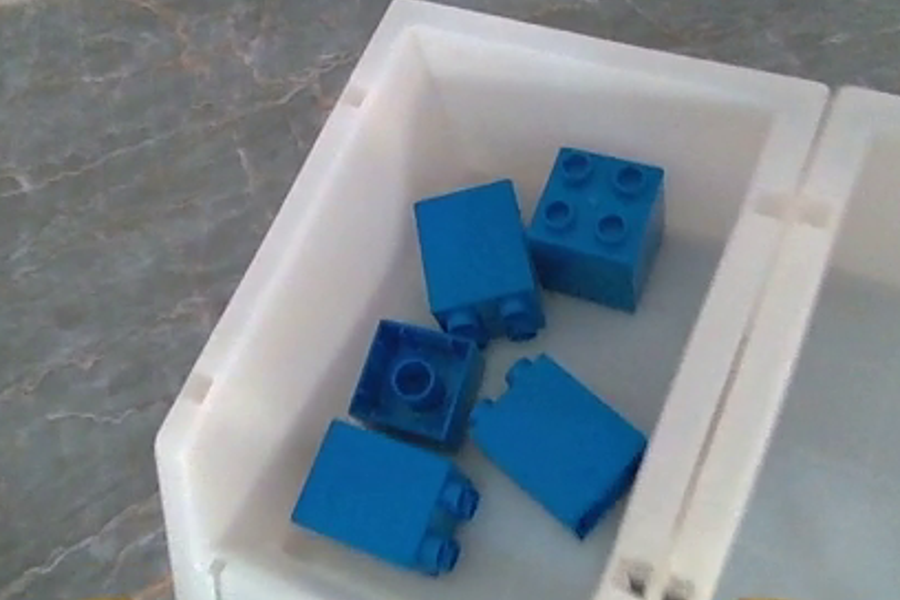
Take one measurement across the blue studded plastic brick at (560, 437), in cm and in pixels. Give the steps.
True size ≈ 3.2 cm
Opposite edges: (520, 484), (597, 396)
Size in pixels = √((597 − 520)² + (484 − 396)²) = 117 px
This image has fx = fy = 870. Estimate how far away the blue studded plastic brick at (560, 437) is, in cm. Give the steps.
Distance from the camera = focal length × true size ÷ size in pixels = 870 × 3.2 ÷ 117 = 23.8 cm
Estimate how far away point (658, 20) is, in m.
0.316
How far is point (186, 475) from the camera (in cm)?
21.5
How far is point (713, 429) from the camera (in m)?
0.180
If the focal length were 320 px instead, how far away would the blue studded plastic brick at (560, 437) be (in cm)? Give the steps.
Distance from the camera = focal length × true size ÷ size in pixels = 320 × 3.2 ÷ 117 = 8.8 cm
